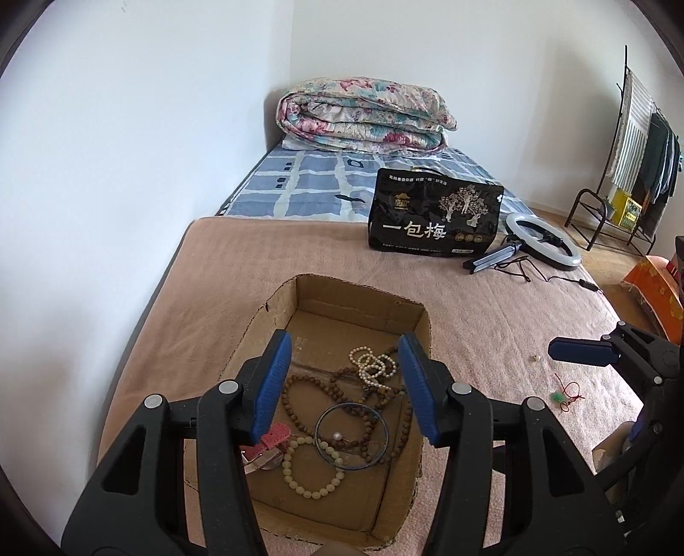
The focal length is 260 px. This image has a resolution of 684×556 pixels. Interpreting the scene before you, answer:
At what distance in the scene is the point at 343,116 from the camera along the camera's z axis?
911mm

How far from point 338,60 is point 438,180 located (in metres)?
1.240

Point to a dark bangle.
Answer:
[383,432]

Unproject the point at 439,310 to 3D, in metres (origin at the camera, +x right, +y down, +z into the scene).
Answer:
(0.143, 0.060, 0.367)

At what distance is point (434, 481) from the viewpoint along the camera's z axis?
18.6cm

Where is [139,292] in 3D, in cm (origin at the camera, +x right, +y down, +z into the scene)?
(-30.3, 3.4, 30.7)

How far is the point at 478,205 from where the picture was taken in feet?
1.352

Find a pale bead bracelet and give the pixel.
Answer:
(310, 471)

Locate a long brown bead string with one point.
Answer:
(308, 385)

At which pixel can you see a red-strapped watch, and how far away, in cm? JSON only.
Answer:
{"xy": [267, 445], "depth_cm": 16.0}

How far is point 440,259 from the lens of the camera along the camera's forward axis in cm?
46.6

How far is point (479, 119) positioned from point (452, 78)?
320 millimetres

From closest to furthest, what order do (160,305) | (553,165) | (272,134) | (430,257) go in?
(160,305) → (430,257) → (272,134) → (553,165)

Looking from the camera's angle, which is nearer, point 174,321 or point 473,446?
point 473,446

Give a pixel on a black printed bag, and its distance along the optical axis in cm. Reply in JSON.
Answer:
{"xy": [434, 218], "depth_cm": 42.5}

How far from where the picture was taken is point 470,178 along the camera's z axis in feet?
3.152

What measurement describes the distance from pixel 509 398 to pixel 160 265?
55.3 cm

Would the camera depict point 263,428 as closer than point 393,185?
Yes

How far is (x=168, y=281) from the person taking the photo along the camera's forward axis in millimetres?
354

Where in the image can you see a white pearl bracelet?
(368, 364)

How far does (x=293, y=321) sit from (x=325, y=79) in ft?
3.128

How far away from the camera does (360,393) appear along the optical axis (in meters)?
0.258

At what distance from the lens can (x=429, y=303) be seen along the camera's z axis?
0.377 meters
